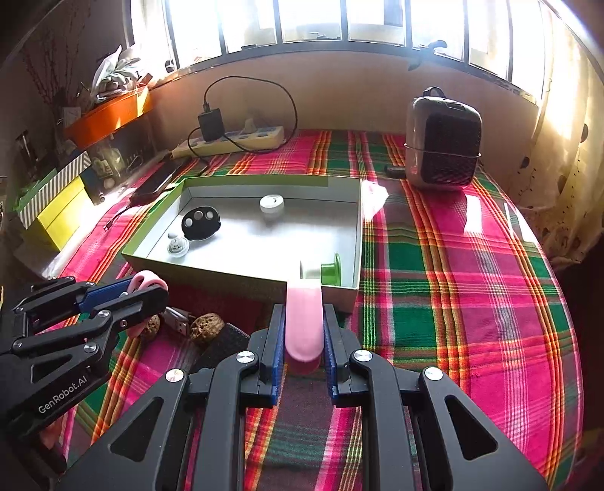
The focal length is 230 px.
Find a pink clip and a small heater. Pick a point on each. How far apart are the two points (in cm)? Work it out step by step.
Pink clip: pixel (305, 342), depth ≈ 9.8 cm
Small heater: pixel (443, 128), depth ≈ 21.6 cm
Difference in the image plane ≈ 26.1 cm
Depth difference = 21.6 − 9.8 = 11.8 cm
Distance = √(difference in the image plane² + depth difference²) = √(26.1² + 11.8²) = 28.6 cm
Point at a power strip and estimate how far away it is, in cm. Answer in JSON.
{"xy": [265, 138], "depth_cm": 40.2}
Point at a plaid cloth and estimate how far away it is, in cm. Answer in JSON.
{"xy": [460, 290], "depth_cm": 17.6}
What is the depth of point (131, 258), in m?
0.20
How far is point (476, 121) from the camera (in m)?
0.20
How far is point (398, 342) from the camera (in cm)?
15.4
